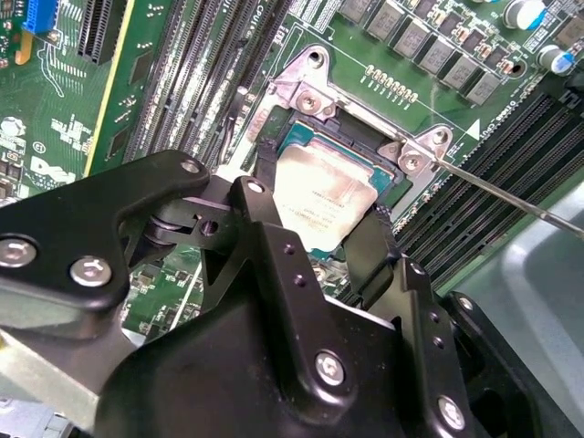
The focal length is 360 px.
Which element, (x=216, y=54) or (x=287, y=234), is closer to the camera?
(x=287, y=234)

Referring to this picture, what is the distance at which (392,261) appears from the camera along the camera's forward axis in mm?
123

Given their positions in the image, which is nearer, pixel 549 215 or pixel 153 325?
pixel 549 215

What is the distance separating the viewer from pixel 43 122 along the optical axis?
14.4 centimetres

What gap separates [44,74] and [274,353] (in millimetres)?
136

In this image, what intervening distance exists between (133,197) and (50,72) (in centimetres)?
8.8

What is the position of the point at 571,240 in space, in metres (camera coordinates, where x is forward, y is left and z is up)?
(0.146, -0.114, -0.009)

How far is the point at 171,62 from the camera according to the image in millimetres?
126

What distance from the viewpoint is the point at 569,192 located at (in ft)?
0.493

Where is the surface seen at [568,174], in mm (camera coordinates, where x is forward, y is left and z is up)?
(141, -110, 17)

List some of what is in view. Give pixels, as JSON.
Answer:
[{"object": "thin wire locking lever", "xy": [511, 197]}]

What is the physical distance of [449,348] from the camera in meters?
0.084

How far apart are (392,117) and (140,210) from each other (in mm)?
96

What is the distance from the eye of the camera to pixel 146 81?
4.97 inches

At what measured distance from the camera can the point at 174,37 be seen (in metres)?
0.122

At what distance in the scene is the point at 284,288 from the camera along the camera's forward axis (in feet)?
0.236

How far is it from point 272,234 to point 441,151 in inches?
3.50

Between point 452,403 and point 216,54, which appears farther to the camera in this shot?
point 216,54
